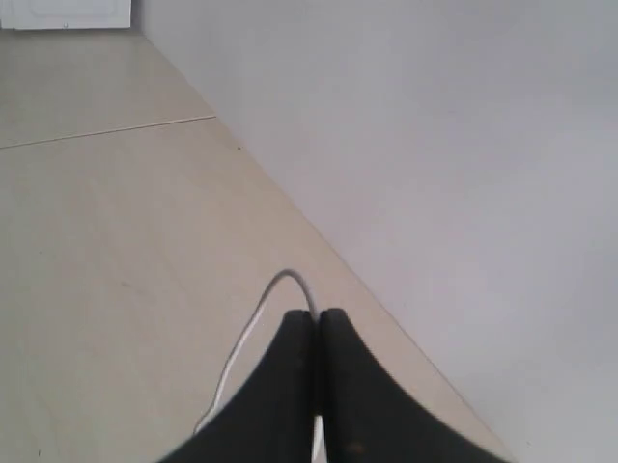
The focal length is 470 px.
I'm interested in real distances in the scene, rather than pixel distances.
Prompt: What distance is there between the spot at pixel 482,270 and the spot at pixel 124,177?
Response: 628 mm

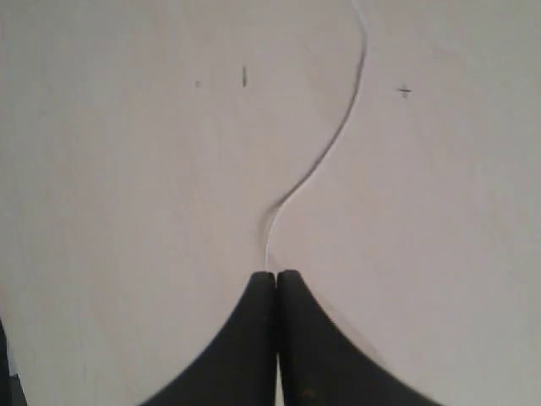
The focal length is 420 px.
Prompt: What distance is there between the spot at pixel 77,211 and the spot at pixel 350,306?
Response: 202 mm

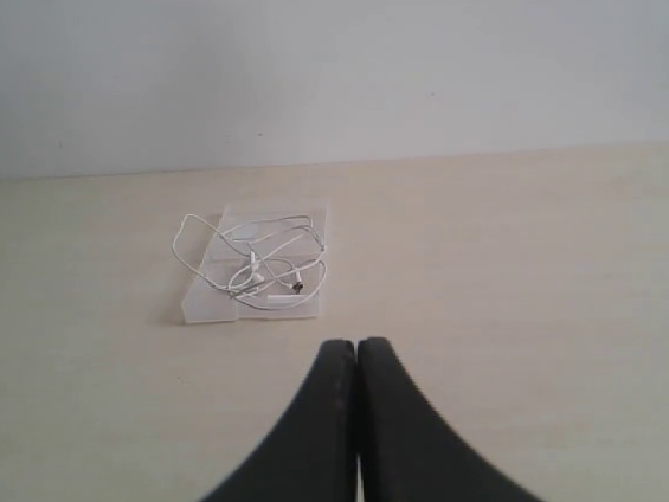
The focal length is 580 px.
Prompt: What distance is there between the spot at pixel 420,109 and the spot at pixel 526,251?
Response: 235 mm

